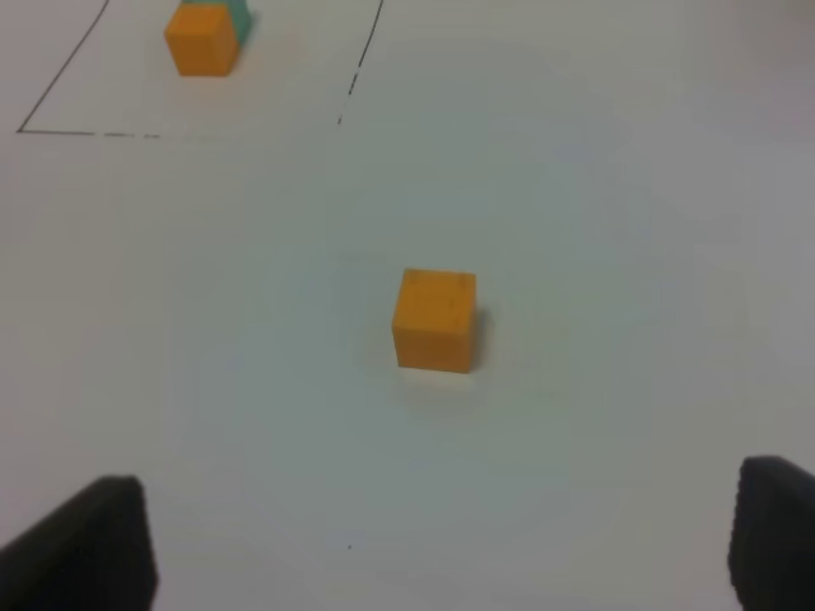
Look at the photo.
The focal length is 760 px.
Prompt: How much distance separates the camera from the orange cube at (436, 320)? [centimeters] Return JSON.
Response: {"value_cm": 38.9}

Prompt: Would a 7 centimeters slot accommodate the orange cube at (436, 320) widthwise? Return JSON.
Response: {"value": true}

